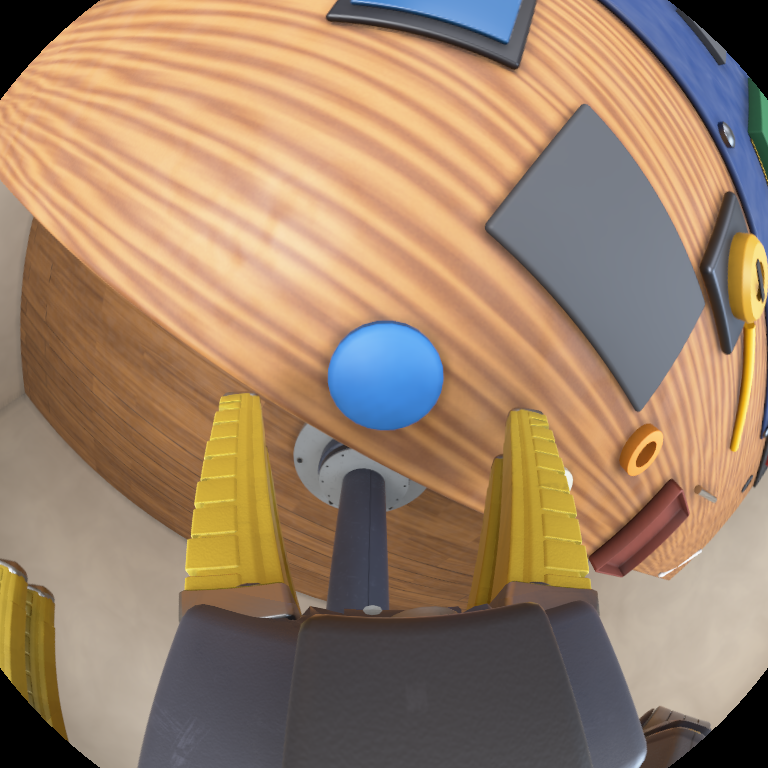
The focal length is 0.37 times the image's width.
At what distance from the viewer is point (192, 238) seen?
126 millimetres

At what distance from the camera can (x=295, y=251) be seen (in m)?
0.134

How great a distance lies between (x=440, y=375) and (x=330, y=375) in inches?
2.33

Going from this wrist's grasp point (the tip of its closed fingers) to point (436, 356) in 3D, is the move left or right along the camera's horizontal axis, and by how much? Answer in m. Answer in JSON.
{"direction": "right", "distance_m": 0.027}

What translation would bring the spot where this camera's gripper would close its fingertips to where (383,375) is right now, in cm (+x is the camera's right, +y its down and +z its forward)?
(-0.1, -3.2, 0.7)

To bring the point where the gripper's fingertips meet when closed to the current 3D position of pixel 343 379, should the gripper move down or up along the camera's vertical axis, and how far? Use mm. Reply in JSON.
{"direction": "up", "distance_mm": 29}

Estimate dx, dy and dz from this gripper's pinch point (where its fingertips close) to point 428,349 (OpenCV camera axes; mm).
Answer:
(23, -45, 2)

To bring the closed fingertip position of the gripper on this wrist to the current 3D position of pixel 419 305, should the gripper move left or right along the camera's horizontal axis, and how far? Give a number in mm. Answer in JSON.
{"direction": "right", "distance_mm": 18}

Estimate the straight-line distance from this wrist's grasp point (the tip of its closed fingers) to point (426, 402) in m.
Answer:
0.032

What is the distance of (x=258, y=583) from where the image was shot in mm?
46

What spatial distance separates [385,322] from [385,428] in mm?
61

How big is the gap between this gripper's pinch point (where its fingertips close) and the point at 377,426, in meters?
0.020

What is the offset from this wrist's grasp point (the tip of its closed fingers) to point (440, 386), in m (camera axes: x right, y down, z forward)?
(0.031, -0.026, 0.012)

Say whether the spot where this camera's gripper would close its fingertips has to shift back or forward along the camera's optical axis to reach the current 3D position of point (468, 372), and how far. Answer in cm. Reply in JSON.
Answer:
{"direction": "forward", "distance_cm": 1.9}

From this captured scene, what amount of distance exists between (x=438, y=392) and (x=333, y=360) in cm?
6.0

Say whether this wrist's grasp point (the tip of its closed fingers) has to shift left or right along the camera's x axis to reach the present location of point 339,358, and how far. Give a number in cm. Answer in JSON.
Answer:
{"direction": "left", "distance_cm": 2.3}

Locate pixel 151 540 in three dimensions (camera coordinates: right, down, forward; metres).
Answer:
(-1.446, 0.973, 1.185)

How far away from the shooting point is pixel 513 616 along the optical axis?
25 millimetres

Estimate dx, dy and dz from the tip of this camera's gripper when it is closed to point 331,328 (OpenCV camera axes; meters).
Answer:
(-0.029, -0.057, 0.007)

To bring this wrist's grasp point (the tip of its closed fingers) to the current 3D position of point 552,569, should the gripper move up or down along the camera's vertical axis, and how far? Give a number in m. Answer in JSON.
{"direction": "down", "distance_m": 0.019}
